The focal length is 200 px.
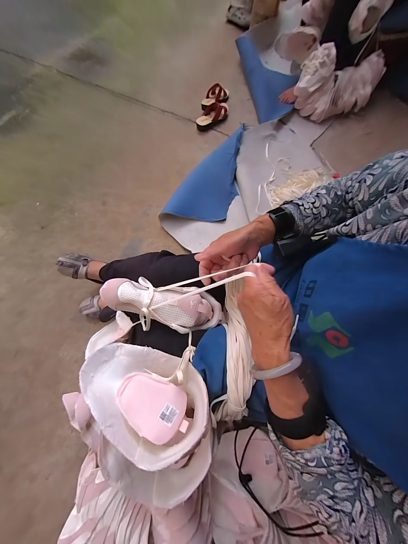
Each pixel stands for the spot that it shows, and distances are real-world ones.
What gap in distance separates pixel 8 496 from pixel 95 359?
0.675 m

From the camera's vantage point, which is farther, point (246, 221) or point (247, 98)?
point (247, 98)

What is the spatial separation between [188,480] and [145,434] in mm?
122

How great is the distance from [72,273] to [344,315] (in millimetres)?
742

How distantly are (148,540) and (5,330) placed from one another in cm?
80.1

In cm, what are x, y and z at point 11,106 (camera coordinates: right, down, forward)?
(-120.5, -103.7, 127.3)

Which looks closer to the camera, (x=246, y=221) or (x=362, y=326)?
(x=362, y=326)

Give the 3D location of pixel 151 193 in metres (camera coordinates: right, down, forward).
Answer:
(-0.254, -0.382, 0.985)

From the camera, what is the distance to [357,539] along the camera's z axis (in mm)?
196

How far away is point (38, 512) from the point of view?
585 millimetres

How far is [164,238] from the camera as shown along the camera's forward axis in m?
0.868

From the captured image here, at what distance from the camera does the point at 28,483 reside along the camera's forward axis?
23.86 inches

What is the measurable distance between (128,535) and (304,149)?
159.0cm

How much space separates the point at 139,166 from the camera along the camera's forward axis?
3.368ft

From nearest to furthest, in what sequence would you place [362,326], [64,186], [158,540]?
[362,326] → [158,540] → [64,186]

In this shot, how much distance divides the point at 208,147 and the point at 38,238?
93.9 cm

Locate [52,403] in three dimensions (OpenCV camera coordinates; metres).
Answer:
(-0.504, 0.438, 0.677)

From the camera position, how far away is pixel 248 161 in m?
0.994

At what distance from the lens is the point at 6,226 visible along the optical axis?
917mm

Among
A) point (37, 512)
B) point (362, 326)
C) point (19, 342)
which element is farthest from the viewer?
point (19, 342)

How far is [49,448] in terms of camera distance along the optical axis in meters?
0.629

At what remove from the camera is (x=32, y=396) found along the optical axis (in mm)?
689

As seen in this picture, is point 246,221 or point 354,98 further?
point 354,98
